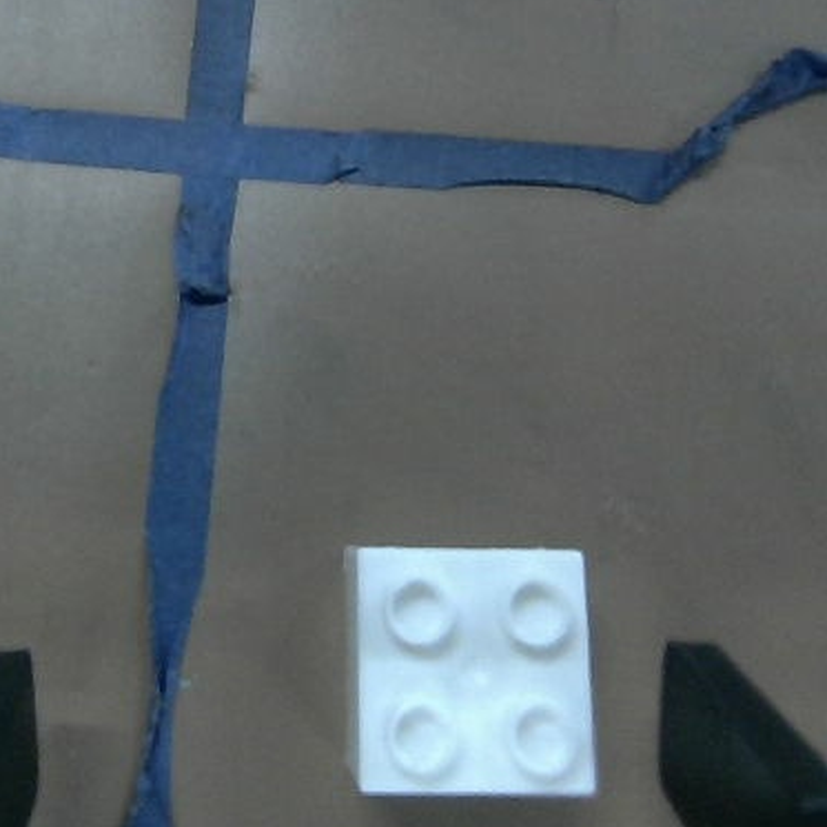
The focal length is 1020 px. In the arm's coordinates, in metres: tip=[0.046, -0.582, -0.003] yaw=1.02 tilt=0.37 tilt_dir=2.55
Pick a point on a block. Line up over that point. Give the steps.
Block: pixel (471, 666)
Going straight down, the gripper lands at: (344, 679)
Error right in the picture ≈ 0.016 m
Error up in the picture ≈ 0.003 m
Picture right, in the arm's axes = (cos(yaw), sin(yaw)) = (cos(1.02), sin(1.02)) = (0.523, 0.852)
Picture up, in the arm's axes = (-sin(yaw), cos(yaw)) = (-0.852, 0.523)
Move = error right * picture right + error up * picture up = 0.016 * (0.523, 0.852) + 0.003 * (-0.852, 0.523) = (0.006, 0.015) m
Target = tip + move = (0.046, -0.582) + (0.006, 0.015) = (0.052, -0.567) m
Distance to move = sqrt(0.006^2 + 0.015^2) = 0.016 m
Lined up already (within 0.02 m)? 0.016 < 0.02, so yes
